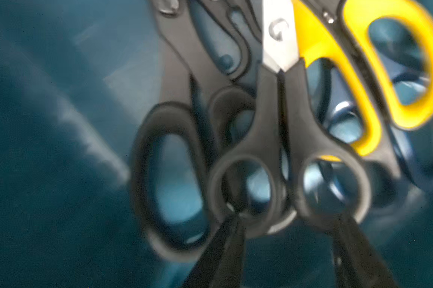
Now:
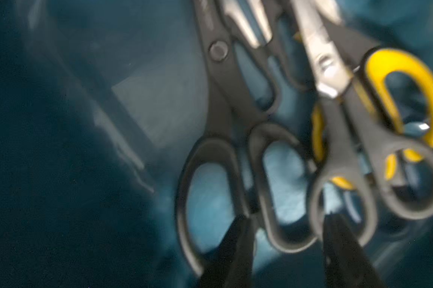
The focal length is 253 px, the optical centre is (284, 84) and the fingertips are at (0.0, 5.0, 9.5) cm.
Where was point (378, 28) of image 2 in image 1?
out of view
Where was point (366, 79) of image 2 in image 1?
[345, 30]
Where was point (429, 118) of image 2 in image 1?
[425, 76]
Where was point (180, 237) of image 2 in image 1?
[136, 214]
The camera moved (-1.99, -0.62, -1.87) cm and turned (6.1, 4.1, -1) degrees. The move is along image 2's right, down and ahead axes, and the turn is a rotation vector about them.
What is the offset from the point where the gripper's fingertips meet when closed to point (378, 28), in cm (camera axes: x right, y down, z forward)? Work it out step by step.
In image 1: out of view, so can't triangulate
Estimated depth ≈ 12.2 cm
Right of the camera ≈ 4.5 cm
Down from the camera ≈ -2.5 cm
Offset = (right, down, depth) − fingertips = (4.5, -2.5, 12.2) − (0.0, 5.0, 9.5) = (4.5, -7.5, 2.7) cm
If I closed now, would that point be between the fingertips? no
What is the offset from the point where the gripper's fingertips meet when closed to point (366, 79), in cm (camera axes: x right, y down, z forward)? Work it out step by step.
In image 1: (345, 30)
Lens distortion: small
Without the rotation = (345, 30) rotated by (-6.1, -4.1, 1) degrees = (326, 59)
Parallax in x = 326 − 366 = -40 px
Pixels from centre = 326 − 284 = 42 px
Depth = (focal length × move right − pixels from centre × move ahead) / parallax = (253 × (-1.99) − 42 × (-1.87)) / (-40) = (-503.47 − (-78.54)) / (-40) = -424.93 / (-40) = 10.6 cm
Right of the camera = (x − centre x) × depth / focal length = (366 − 284) × 10.6 / 253 = 3.4 cm
Down from the camera = (y − centre y) × depth / focal length = (79 − 84) × 10.6 / 253 = -0.2 cm
Offset = (right, down, depth) − fingertips = (3.4, -0.2, 10.6) − (0.0, 5.0, 9.5) = (3.4, -5.2, 1.1) cm
If I closed now, would that point be between the fingertips? no
